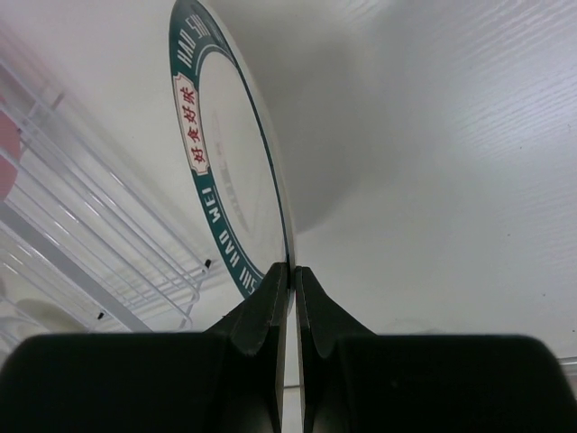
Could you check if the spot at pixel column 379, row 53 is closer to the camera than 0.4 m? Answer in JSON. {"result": true}
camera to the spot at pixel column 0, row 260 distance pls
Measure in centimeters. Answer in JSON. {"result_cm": 48.1}
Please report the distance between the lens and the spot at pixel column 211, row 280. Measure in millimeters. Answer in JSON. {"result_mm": 374}
